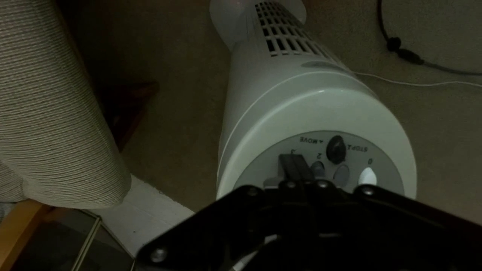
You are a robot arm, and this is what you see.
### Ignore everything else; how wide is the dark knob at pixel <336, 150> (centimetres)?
Close to 1.3 centimetres.

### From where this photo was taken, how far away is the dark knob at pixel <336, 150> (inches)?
About 6.9 inches.

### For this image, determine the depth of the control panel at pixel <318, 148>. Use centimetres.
Estimated at 17.6 centimetres.

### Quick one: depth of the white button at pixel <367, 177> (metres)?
Estimated at 0.184 metres.

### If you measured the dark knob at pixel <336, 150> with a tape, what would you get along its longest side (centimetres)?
I make the dark knob at pixel <336, 150> about 1.9 centimetres.

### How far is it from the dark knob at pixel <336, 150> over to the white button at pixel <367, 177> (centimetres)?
It's about 3.2 centimetres.

